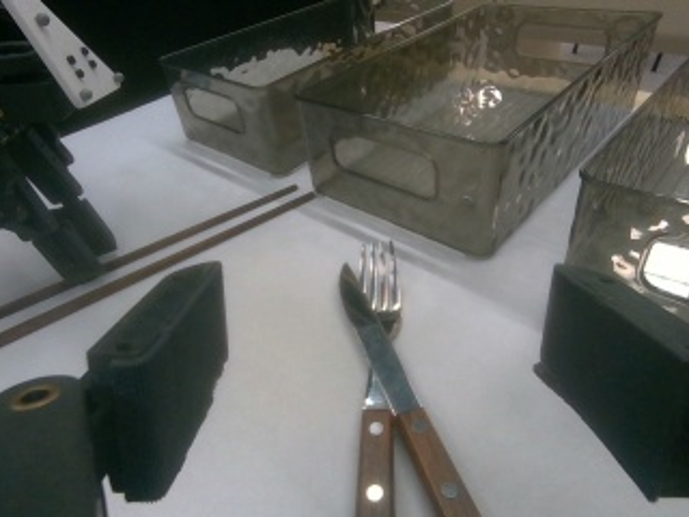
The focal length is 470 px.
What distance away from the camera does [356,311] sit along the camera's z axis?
252mm

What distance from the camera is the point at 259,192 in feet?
1.23

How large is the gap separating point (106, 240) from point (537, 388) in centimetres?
28.5

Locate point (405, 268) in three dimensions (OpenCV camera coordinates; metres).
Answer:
(0.038, 0.006, 0.287)

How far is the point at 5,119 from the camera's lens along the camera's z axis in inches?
9.56

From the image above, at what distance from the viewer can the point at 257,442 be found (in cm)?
20.8

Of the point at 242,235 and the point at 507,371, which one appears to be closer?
the point at 507,371

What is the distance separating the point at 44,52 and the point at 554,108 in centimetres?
27.1

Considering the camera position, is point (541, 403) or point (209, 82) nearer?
point (541, 403)

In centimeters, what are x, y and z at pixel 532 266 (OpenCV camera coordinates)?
(11.1, 0.4, 27.5)

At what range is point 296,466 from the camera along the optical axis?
197 mm

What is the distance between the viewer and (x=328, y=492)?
0.615 ft

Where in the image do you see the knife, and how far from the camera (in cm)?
(375, 332), 23.8 cm

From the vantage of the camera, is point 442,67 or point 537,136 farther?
point 442,67

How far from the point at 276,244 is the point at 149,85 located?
1.697 ft

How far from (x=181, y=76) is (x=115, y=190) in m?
0.12

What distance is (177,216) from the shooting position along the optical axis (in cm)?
36.2

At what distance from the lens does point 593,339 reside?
85 mm
